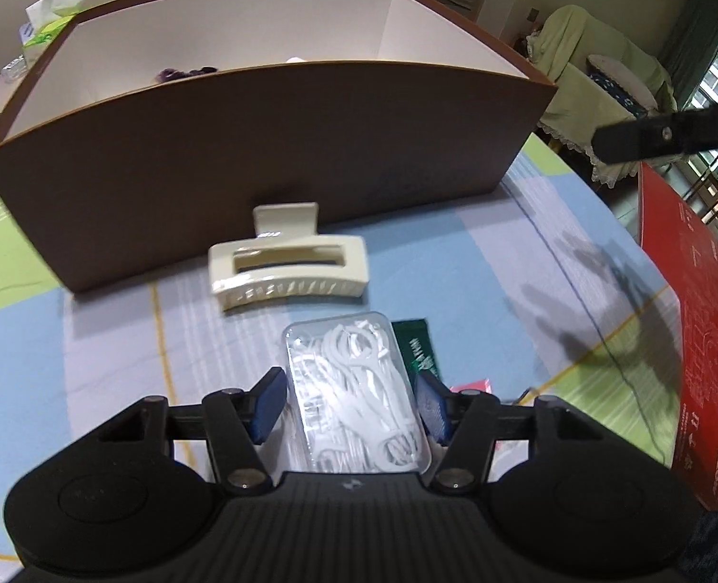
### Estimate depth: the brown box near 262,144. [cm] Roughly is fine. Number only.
15

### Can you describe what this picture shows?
A black gripper reaches towards a clear case of white items on a colourful checked tablecloth, with a cream hair clip and a big brown box just beyond it.

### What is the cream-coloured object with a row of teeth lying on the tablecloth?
A hair claw clip

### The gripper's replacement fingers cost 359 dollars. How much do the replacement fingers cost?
The replacement fingers cost 359 dollars.

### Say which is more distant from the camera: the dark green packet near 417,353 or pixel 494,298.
pixel 494,298

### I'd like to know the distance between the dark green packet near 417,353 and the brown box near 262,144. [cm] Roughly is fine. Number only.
14

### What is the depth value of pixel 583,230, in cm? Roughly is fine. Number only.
30

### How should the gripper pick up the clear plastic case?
Grip it gently by its two long sides so the thin plastic doesn't crack or pop open.

